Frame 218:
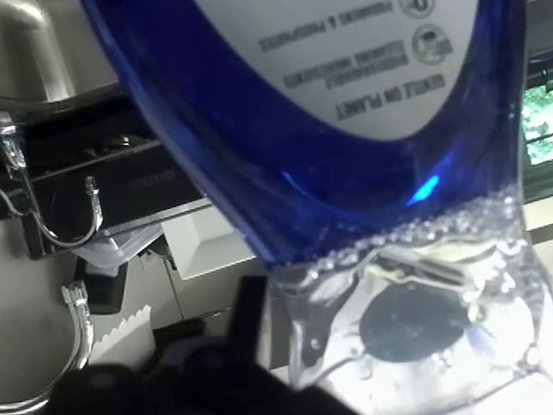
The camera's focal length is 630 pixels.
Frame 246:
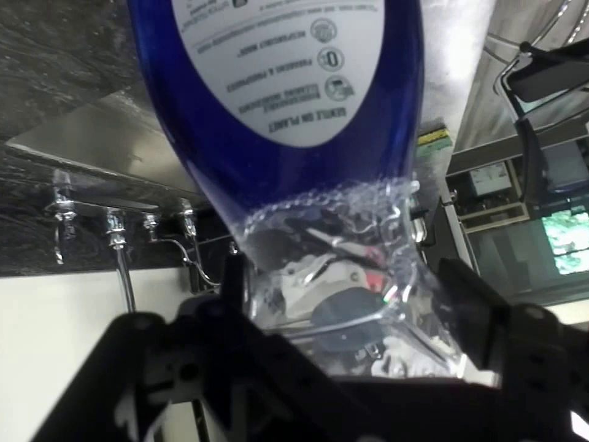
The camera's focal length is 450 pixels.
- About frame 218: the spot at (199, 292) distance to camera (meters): 1.058
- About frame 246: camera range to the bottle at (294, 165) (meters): 0.138
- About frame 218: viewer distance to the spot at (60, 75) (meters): 0.804
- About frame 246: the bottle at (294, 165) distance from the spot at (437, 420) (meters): 0.079
